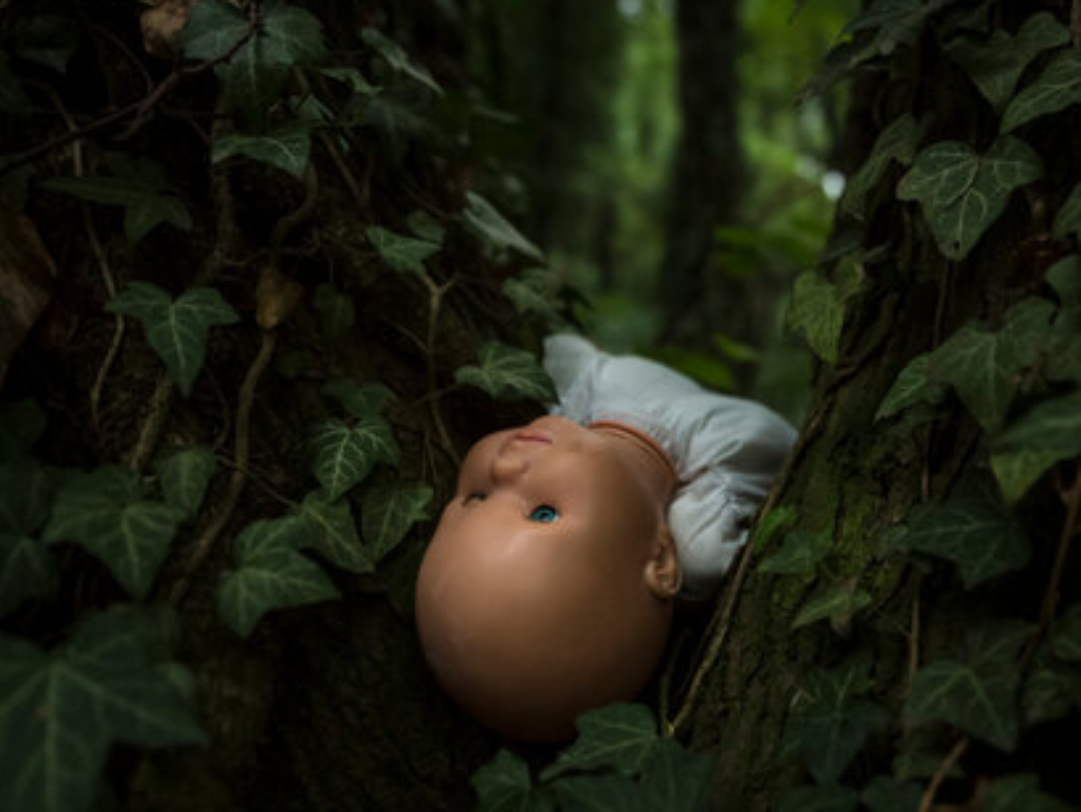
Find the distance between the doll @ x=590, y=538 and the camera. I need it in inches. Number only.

13.9

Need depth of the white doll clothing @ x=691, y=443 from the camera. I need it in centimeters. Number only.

41.6

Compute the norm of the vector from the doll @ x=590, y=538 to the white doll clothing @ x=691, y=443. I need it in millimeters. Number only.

77

